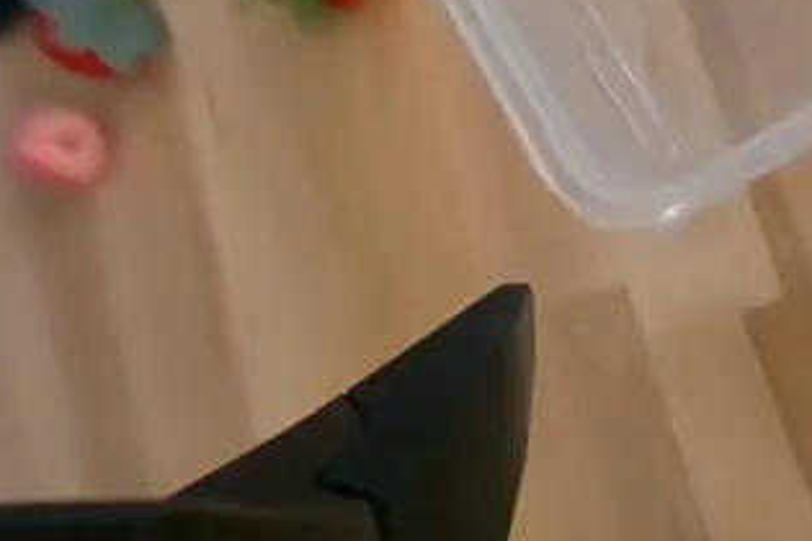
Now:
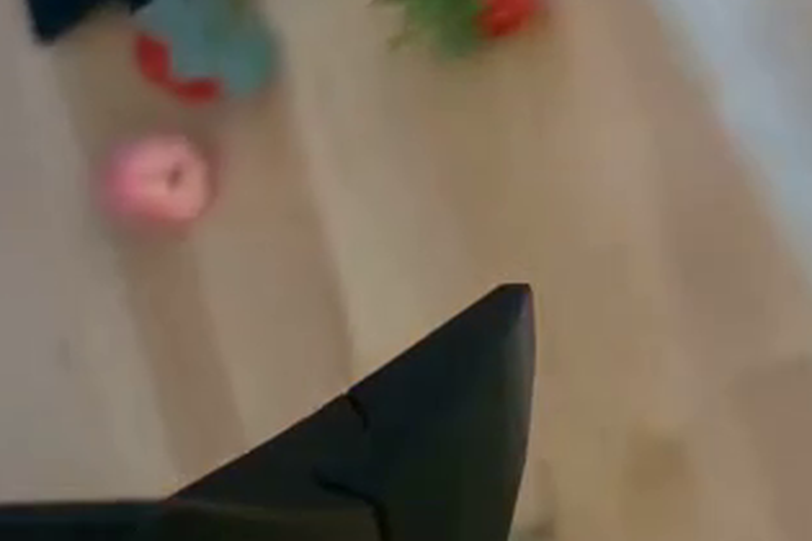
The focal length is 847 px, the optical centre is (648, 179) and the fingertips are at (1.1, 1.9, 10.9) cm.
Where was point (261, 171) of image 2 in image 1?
[151, 140]
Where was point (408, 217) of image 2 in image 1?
[269, 173]
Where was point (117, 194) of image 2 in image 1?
[22, 159]
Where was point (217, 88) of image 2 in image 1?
[112, 65]
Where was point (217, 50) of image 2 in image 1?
[108, 29]
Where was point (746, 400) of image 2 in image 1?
[560, 334]
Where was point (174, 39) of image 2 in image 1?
[62, 16]
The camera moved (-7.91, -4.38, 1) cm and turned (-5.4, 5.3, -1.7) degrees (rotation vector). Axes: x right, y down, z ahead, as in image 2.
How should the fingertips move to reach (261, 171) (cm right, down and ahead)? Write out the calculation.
In image 1: (151, 140)
Lens distortion: small
Corrected for the turn = (151, 140) rotated by (5.4, -5.3, 1.7) degrees = (36, 37)
Disparity in x = 36 - 261 = -225 px
Pixels from centre = 36 - 648 = -612 px
Depth = (focal length * move right - pixels from centre * move ahead) / disparity = (847 * (-7.91) - (-612) * 1) / (-225) = (-6699.77 - (-612)) / (-225) = -6087.77 / (-225) = 27.1 cm
Right of the camera = (x - centre x) * depth / focal length = (261 - 648) * 27.1 / 847 = -12.4 cm
Down from the camera = (y - centre y) * depth / focal length = (171 - 179) * 27.1 / 847 = -0.3 cm
From the fingertips = (right, down, depth) - fingertips = (-12.4, -0.3, 27.1) - (1.1, 1.9, 10.9) = (-13.5, -2.2, 16.2) cm
Is that point where the fingertips would close? no
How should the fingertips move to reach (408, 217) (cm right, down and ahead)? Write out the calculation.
In image 1: (269, 173)
Lens distortion: small
Corrected for the turn = (269, 173) rotated by (5.4, -5.3, 1.7) degrees = (170, 78)
Disparity in x = 170 - 408 = -238 px
Pixels from centre = 170 - 648 = -478 px
Depth = (focal length * move right - pixels from centre * move ahead) / disparity = (847 * (-7.91) - (-478) * 1) / (-238) = (-6699.77 - (-478)) / (-238) = -6221.77 / (-238) = 26.1 cm
Right of the camera = (x - centre x) * depth / focal length = (408 - 648) * 26.1 / 847 = -7.4 cm
Down from the camera = (y - centre y) * depth / focal length = (217 - 179) * 26.1 / 847 = 1.2 cm
From the fingertips = (right, down, depth) - fingertips = (-7.4, 1.2, 26.1) - (1.1, 1.9, 10.9) = (-8.5, -0.7, 15.2) cm
Is that point where the fingertips would close? no
